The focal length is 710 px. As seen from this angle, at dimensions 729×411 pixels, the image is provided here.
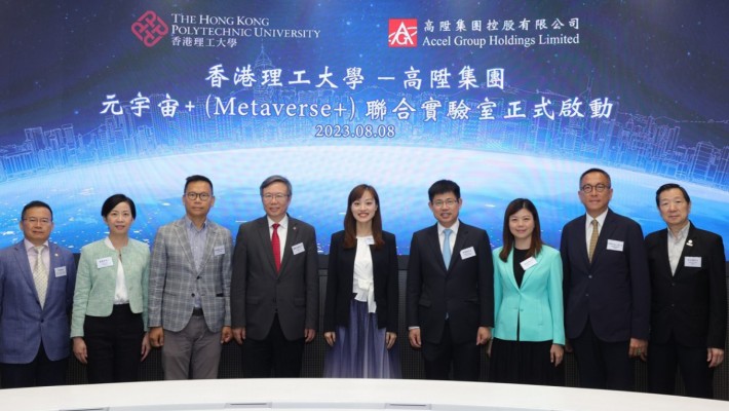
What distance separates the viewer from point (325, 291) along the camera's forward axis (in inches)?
192

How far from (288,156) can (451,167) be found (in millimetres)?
1251

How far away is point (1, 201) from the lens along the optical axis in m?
5.30

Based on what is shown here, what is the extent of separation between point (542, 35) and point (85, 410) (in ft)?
14.1

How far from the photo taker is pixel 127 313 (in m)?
4.38

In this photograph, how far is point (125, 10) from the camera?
17.7 feet

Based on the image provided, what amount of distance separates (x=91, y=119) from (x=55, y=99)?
0.97 feet

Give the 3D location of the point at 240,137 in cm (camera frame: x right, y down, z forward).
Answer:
(-95, -52, 544)

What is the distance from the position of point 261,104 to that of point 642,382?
3.51 m

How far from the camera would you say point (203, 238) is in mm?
4527

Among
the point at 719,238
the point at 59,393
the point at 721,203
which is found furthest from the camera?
the point at 721,203

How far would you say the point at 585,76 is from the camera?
5332 mm

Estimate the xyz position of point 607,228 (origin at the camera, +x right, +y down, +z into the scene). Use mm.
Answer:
(1484, 141, 4336)

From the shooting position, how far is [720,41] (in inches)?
205

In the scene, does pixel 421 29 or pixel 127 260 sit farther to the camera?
pixel 421 29

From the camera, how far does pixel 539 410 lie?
224cm

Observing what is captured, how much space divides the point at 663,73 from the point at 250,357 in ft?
11.8

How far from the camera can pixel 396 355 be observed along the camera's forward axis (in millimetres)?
4555

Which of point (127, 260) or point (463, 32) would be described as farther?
point (463, 32)

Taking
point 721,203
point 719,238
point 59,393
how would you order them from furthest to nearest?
point 721,203
point 719,238
point 59,393

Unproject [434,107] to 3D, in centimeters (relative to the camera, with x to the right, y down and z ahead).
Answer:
(54, -75, 543)

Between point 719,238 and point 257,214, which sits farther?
point 257,214

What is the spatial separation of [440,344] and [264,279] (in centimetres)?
117
